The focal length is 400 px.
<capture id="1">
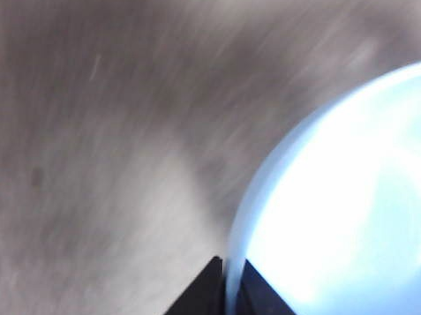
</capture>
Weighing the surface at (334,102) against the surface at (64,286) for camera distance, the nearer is the surface at (334,102).
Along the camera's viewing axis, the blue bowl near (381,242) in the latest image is 17.2 centimeters out.
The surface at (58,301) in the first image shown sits 16.9 centimeters from the camera.
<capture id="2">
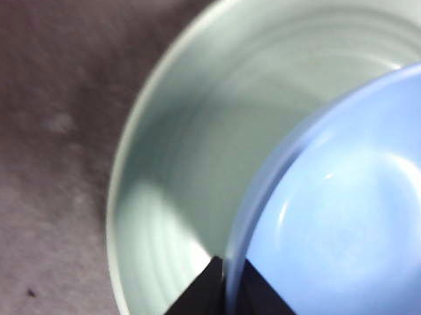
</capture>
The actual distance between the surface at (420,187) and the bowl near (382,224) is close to 2.2 centimeters.
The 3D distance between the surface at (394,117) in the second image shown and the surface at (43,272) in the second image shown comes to 15.0 centimeters.
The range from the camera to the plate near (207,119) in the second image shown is 16.2 centimeters.
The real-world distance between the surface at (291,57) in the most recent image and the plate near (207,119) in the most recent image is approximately 4.4 centimeters.
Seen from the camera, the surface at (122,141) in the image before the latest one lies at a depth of 16.7 centimeters.
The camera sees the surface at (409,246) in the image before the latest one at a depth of 17.1 centimeters.
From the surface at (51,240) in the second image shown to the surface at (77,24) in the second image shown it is 8.5 centimeters.
